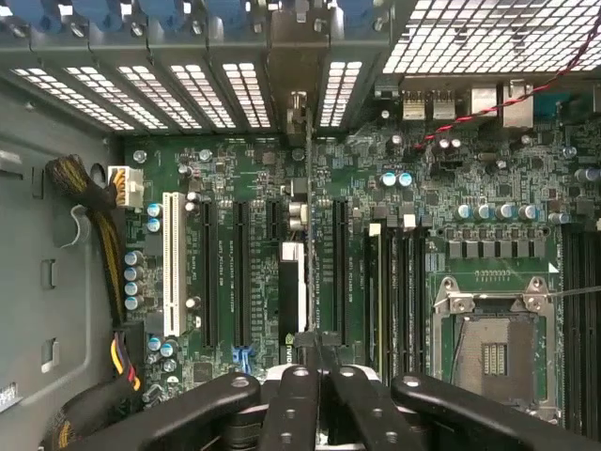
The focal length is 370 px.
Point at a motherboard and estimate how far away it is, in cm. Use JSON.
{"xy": [378, 240], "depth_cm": 20.5}
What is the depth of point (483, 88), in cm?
20.4
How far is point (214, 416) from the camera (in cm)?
8.9
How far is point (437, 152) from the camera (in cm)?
22.8
